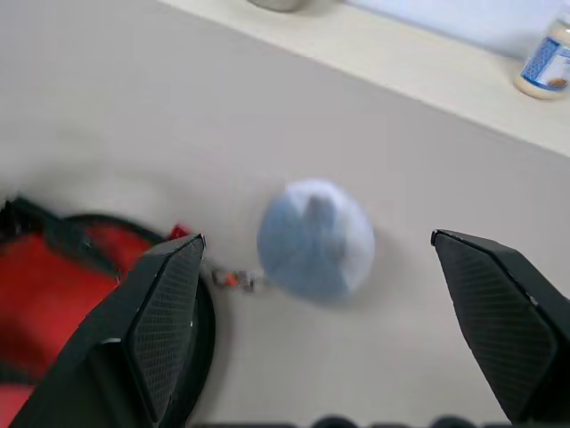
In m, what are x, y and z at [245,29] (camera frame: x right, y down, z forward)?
(-0.049, -0.262, 0.495)

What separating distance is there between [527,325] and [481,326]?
15mm

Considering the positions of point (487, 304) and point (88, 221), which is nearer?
point (487, 304)

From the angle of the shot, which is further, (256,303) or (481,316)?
(256,303)

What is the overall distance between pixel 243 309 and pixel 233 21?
0.444 meters

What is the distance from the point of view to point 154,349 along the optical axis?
0.068 m

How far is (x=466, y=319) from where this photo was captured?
8.7cm

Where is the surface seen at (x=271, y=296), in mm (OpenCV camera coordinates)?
(-6, 55, 236)

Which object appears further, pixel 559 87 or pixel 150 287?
pixel 559 87

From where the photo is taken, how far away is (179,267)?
84 millimetres

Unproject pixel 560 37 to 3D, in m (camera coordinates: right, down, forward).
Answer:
(0.342, -0.215, 0.421)

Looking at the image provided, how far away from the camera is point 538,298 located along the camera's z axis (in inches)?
2.60

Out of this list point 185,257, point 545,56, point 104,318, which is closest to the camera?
point 104,318

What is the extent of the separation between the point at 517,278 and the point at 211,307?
0.587ft

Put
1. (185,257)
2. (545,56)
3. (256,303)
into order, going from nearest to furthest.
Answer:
1. (185,257)
2. (256,303)
3. (545,56)

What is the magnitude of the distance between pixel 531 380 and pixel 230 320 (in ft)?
0.600

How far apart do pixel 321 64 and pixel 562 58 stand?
29.7cm

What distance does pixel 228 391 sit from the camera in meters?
0.203

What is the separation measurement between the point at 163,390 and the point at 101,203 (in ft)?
0.763

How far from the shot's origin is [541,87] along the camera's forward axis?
46.2 cm

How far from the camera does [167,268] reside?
0.077m

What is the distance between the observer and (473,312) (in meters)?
0.084

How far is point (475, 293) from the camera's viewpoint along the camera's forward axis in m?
0.083
